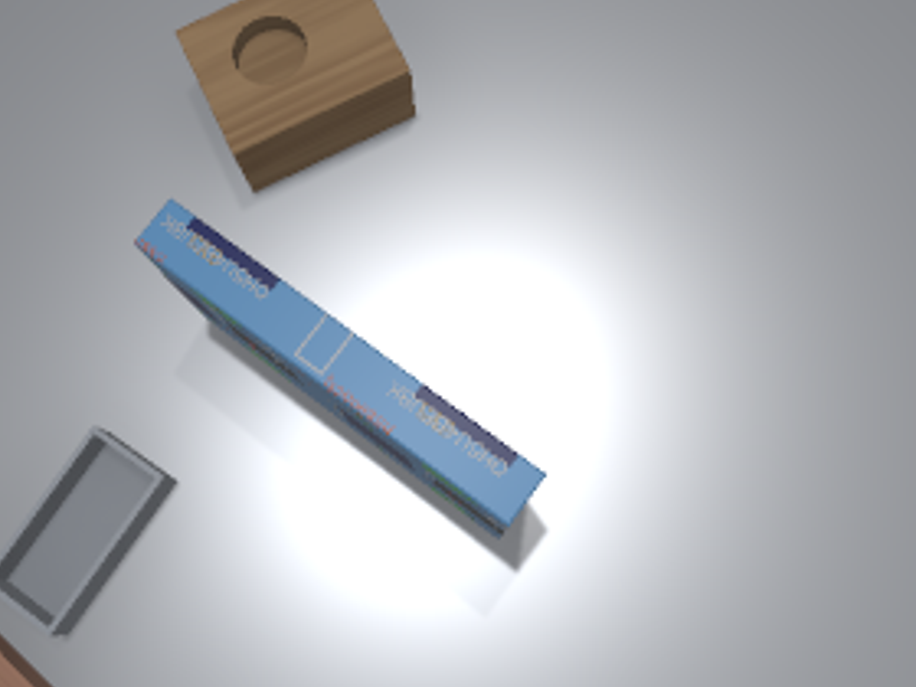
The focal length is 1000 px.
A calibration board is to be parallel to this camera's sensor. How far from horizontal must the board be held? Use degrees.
13
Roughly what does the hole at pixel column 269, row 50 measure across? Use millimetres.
29
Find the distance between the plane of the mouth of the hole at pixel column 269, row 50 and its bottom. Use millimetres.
10
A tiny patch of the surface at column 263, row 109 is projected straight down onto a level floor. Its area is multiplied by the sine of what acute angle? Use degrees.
90
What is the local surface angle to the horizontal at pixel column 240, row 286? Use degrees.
0
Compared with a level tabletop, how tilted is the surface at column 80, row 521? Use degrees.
0
